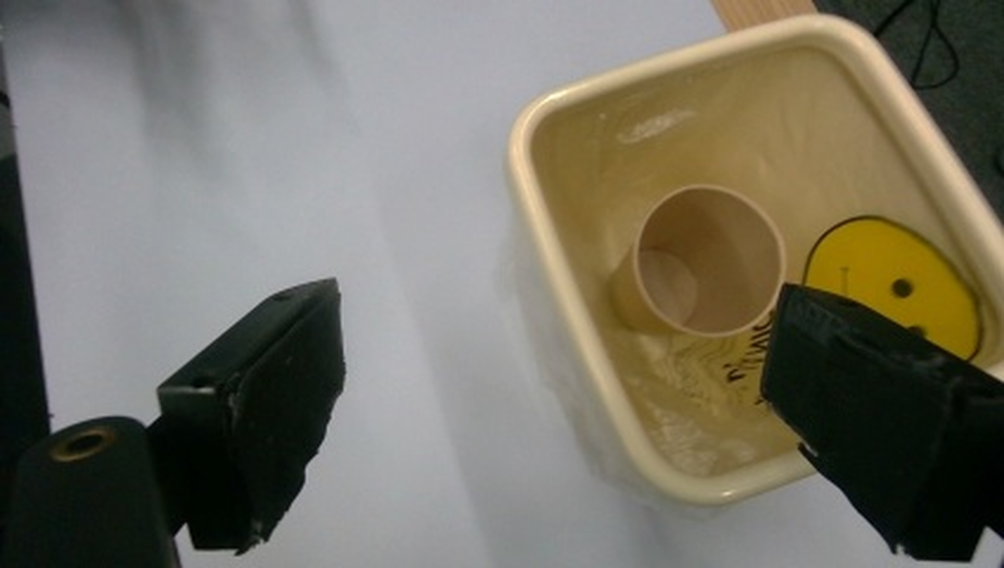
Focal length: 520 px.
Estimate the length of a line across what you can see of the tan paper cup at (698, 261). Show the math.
Real size ≈ 7.5 cm
Endpoints: (623, 261), (784, 261)
Size in the image = 784 - 623 = 161 px
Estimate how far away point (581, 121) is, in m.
0.209
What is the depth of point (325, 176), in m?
0.342
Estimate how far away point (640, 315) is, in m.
0.257
